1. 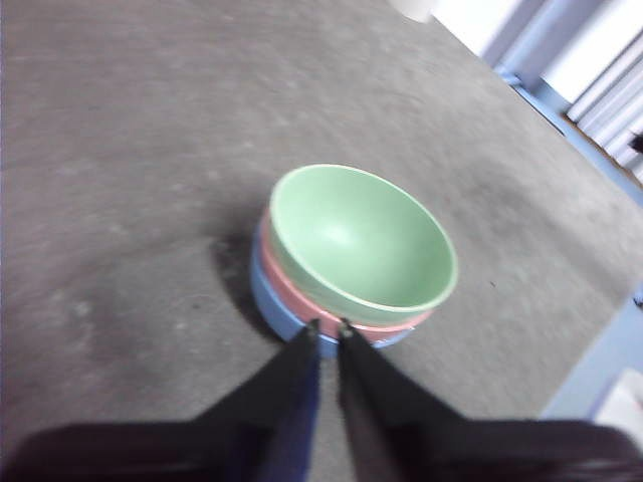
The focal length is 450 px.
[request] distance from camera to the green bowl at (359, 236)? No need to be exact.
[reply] approx. 43 cm
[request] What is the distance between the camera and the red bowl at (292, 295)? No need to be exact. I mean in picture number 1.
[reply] approx. 31 cm
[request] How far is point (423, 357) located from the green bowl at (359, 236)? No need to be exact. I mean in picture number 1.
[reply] approx. 13 cm
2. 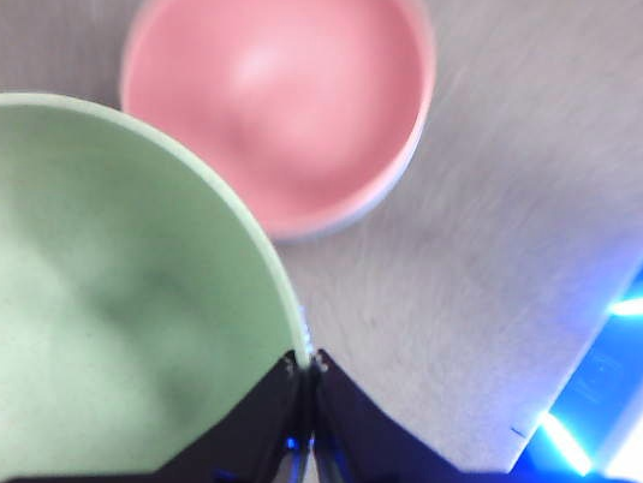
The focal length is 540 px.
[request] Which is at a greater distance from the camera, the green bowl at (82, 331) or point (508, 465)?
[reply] point (508, 465)
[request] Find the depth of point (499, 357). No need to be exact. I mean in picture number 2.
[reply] approx. 33 cm
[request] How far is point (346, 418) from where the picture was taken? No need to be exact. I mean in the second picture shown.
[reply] approx. 9 cm
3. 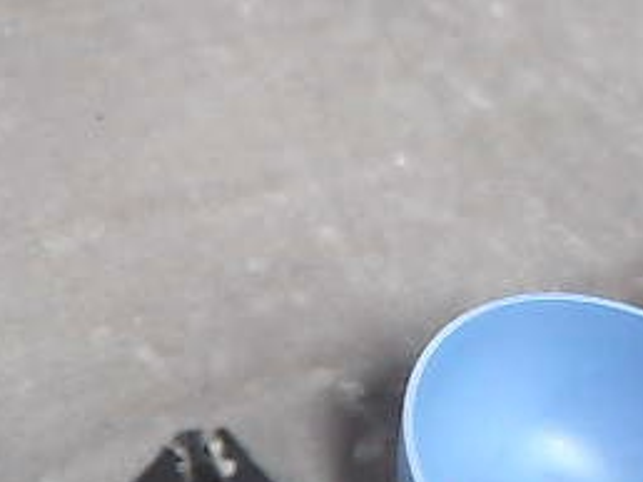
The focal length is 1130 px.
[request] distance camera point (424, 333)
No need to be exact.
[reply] approx. 53 cm
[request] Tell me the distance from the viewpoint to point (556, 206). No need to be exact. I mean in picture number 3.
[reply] approx. 60 cm
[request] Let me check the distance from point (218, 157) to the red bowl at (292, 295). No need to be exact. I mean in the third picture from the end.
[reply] approx. 25 cm
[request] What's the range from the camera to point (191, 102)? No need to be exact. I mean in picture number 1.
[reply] approx. 54 cm
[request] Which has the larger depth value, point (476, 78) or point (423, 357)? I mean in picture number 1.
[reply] point (476, 78)
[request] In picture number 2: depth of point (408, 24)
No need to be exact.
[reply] approx. 29 cm
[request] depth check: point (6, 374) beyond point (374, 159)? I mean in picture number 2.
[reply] no
